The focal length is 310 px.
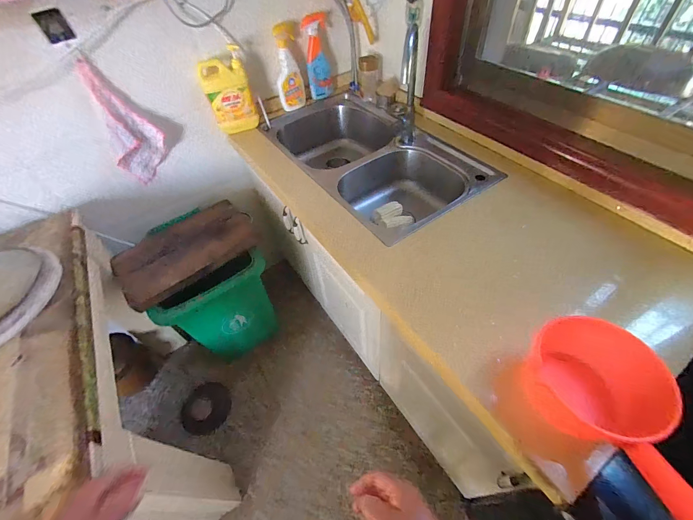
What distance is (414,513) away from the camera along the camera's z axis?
0.348 meters

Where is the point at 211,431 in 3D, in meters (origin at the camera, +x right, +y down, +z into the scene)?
(-0.535, 0.680, 1.221)

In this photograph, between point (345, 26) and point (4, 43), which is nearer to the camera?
point (4, 43)

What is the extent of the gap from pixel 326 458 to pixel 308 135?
1229 millimetres

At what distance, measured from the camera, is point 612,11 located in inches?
43.49

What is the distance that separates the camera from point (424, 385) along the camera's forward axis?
2.522 ft

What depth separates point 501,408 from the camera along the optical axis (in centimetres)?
51.3

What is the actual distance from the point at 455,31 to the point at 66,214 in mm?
1302

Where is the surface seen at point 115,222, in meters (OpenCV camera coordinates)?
(-0.839, -0.137, 1.122)

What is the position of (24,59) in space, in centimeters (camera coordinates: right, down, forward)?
(-80.6, -50.2, 77.5)

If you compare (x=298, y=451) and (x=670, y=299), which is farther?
(x=298, y=451)

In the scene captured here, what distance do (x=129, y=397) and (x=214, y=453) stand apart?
45.3cm

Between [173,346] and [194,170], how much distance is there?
0.806m

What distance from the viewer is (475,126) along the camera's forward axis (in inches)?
39.18

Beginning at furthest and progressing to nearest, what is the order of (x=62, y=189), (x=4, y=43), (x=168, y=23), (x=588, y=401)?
(x=62, y=189)
(x=168, y=23)
(x=4, y=43)
(x=588, y=401)

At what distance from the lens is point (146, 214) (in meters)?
1.160

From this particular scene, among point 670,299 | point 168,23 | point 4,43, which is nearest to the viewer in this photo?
point 670,299

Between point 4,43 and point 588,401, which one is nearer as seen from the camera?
point 588,401

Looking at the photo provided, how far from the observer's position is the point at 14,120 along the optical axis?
33.53 inches

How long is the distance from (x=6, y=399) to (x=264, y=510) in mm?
850

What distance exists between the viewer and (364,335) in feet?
3.443

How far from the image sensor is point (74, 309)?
0.737 metres

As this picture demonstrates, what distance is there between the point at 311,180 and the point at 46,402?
2.469 feet
